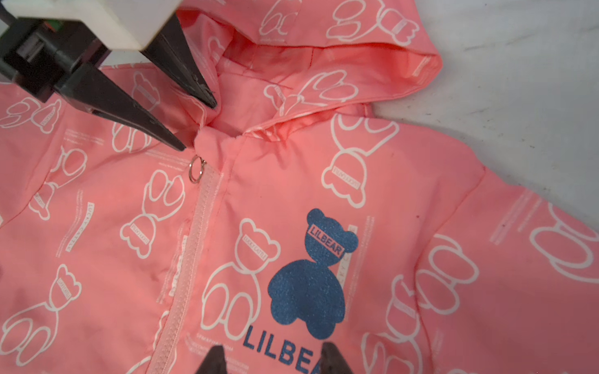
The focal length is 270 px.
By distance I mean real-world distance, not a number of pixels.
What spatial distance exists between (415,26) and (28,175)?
341mm

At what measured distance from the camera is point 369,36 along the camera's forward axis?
0.675 feet

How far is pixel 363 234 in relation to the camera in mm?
174

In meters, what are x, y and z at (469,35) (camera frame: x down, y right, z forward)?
(-0.111, 0.132, 0.241)

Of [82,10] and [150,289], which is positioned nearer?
[82,10]

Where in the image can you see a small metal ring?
(196,169)

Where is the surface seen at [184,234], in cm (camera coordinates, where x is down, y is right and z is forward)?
(3.3, -8.6, 19.4)

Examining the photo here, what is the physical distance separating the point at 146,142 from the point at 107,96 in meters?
0.068

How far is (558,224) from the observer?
163 mm

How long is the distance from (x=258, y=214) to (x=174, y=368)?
0.106 metres

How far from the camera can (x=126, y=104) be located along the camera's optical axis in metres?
0.175

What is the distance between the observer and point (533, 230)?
0.164 metres

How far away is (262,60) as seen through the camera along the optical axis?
0.243m

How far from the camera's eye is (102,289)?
0.600ft

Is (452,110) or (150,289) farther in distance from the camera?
(452,110)

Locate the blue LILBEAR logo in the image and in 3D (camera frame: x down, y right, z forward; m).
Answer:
(310, 277), at (0.054, 0.006, 0.172)

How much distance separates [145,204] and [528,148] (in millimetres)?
275

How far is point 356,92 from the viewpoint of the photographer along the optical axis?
20.3 cm

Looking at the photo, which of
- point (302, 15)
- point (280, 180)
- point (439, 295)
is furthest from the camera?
point (302, 15)
